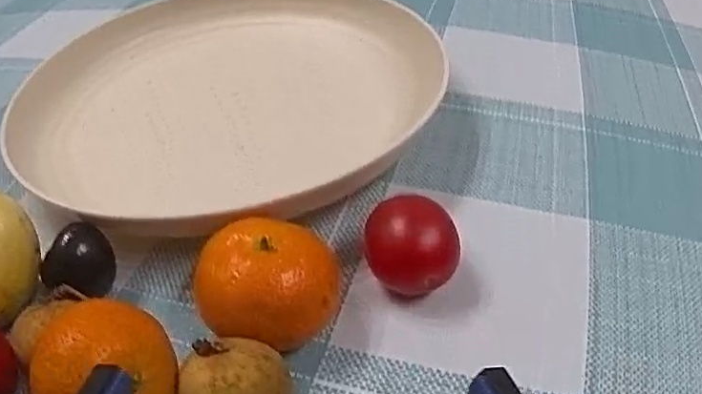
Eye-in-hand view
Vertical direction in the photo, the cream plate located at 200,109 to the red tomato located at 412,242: down.
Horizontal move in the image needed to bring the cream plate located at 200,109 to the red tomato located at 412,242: right.
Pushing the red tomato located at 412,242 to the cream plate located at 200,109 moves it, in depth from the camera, farther
